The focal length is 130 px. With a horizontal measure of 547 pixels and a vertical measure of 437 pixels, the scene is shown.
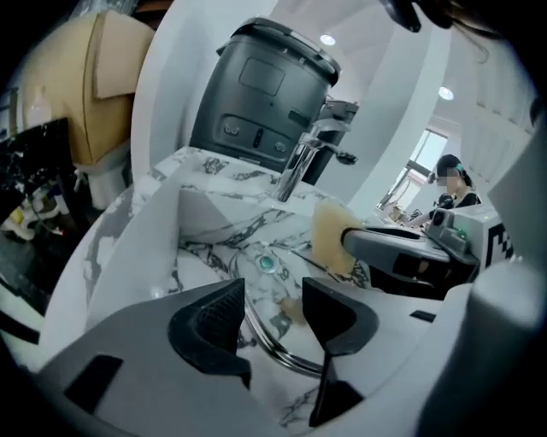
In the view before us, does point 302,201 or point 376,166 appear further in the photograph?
point 376,166

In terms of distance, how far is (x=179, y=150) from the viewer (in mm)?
194

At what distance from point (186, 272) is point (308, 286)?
22.3 centimetres

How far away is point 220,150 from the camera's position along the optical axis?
50.3 cm

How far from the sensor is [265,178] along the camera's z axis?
29.2cm

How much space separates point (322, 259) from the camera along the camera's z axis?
0.146m

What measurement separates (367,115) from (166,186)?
29.19 inches

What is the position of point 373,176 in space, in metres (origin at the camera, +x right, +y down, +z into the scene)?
(0.382, -0.156, 0.408)

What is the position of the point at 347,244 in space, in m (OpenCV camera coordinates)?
(0.074, 0.028, 0.117)

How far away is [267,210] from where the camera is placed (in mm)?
251

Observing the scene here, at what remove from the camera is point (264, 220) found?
10.53 inches

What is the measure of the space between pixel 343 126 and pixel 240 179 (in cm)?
22.2

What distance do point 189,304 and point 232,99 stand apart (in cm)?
62.3

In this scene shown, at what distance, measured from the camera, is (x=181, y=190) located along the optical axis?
0.181 m

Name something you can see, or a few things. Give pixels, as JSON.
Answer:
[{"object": "large grey machine", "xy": [266, 95]}]

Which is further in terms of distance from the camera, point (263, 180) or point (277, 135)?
point (277, 135)

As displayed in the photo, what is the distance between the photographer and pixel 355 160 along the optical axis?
137 millimetres
